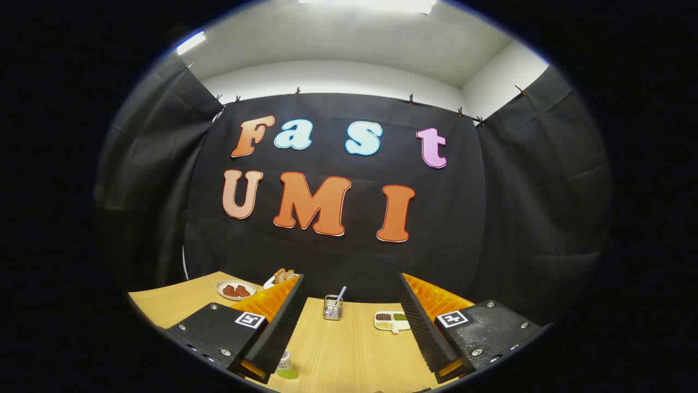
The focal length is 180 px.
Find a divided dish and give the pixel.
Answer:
(392, 320)

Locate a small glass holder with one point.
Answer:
(332,307)

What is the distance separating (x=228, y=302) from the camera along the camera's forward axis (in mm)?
473

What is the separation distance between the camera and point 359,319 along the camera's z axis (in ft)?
1.79

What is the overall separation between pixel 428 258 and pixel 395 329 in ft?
1.29

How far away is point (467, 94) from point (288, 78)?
1.73m

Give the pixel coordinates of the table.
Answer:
[349,349]

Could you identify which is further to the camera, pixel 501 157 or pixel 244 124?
pixel 244 124

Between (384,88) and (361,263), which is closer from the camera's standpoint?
(361,263)

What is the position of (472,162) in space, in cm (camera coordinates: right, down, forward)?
(67.2, -26.7, 82.4)

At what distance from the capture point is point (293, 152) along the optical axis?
84.6 centimetres

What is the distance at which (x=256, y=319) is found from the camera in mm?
63

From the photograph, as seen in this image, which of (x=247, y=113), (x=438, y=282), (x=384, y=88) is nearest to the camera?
(x=438, y=282)

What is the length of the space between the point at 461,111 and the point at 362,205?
1.05 metres

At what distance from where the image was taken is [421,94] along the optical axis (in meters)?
1.19

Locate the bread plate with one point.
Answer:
(270, 283)

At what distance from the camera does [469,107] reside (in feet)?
3.84

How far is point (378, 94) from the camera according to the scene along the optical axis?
108.5cm

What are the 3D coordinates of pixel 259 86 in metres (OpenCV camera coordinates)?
(-0.858, -1.222, 1.107)

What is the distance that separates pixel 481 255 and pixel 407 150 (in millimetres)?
742

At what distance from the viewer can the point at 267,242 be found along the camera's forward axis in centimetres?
76.1
